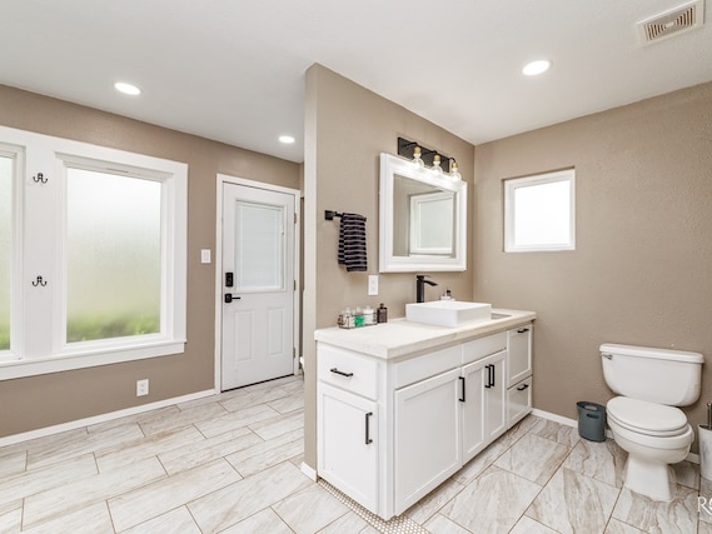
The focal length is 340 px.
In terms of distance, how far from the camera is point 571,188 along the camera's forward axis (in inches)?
106

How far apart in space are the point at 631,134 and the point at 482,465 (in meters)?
2.49

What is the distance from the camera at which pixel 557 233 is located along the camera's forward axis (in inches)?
109

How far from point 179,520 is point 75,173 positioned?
2.54 meters

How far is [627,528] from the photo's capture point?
1563 millimetres

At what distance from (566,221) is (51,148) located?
393cm

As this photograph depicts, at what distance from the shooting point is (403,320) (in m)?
2.37

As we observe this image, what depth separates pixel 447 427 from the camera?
6.11 feet

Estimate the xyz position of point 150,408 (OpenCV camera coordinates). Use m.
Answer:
(-1.74, 1.20, 2.91)

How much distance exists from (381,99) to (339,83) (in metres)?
0.37

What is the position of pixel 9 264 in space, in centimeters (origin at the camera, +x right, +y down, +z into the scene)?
(-239, -2, 239)

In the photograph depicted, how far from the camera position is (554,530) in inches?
61.1

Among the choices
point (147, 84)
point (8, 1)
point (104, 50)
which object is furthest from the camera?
point (147, 84)

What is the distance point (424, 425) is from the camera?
1735mm

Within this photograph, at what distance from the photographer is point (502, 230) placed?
3035mm

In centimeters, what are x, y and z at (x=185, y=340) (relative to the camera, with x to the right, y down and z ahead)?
(-153, 67, 308)

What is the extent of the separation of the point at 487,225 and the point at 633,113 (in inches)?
50.6

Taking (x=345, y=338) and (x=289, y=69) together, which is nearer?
(x=345, y=338)

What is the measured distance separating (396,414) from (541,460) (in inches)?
49.7

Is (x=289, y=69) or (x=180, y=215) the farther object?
(x=180, y=215)

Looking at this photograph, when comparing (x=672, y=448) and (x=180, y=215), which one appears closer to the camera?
(x=672, y=448)

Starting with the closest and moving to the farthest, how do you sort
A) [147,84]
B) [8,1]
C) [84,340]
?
[8,1] → [147,84] → [84,340]

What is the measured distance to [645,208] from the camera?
2.29 metres
